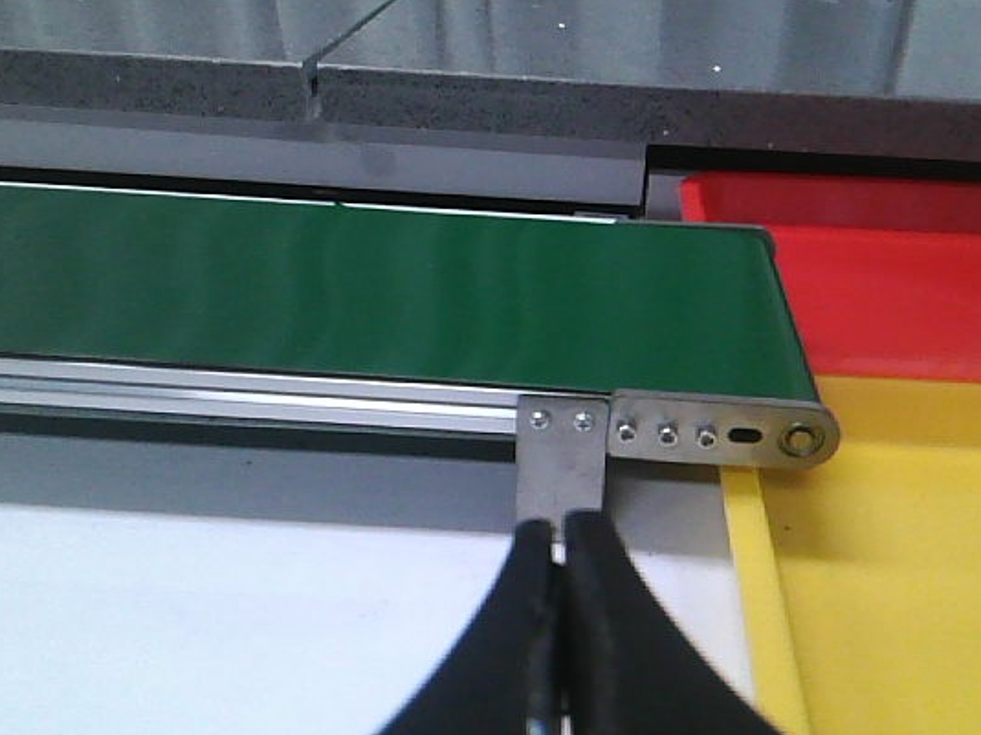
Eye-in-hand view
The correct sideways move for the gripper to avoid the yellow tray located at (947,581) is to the left.
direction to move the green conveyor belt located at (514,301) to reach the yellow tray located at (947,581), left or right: right
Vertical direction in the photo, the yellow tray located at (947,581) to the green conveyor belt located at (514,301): up.
